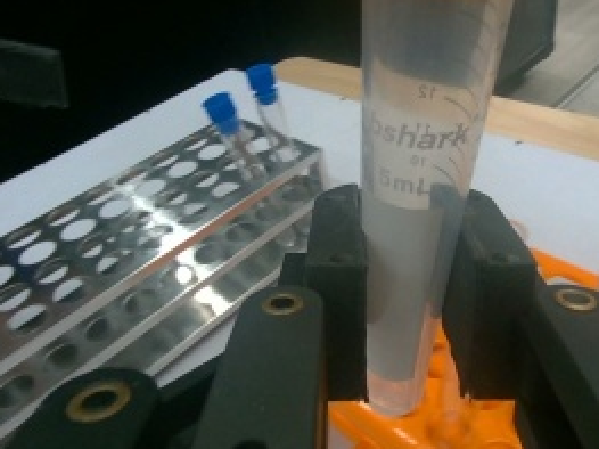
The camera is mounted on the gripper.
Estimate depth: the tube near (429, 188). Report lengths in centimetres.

7.0

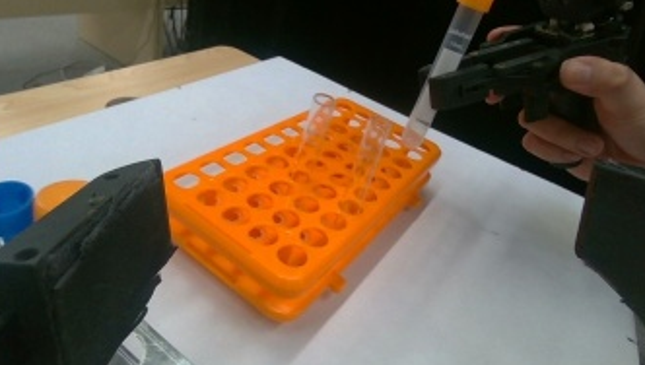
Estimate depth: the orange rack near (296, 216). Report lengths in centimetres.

27.8

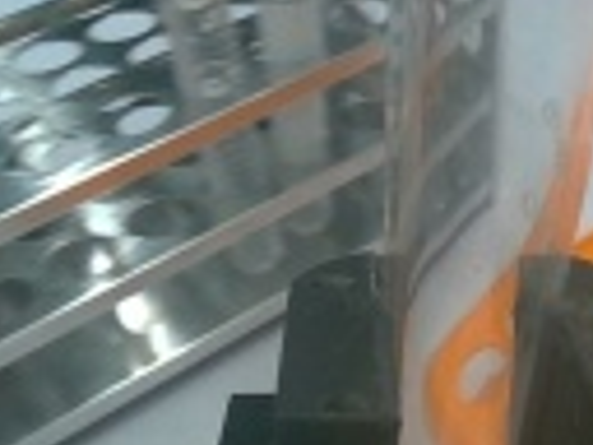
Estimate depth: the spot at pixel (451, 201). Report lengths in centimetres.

7.2

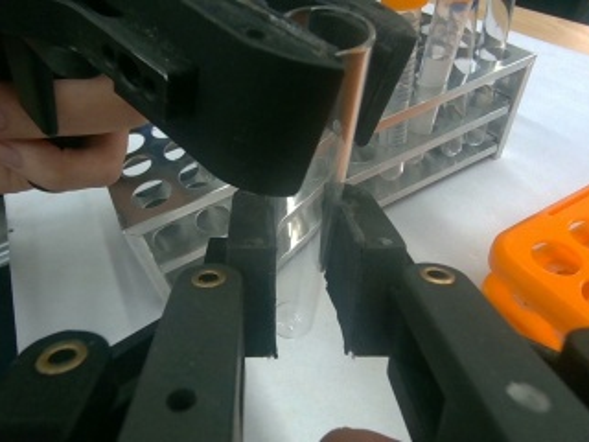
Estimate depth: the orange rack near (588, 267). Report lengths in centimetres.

16.4

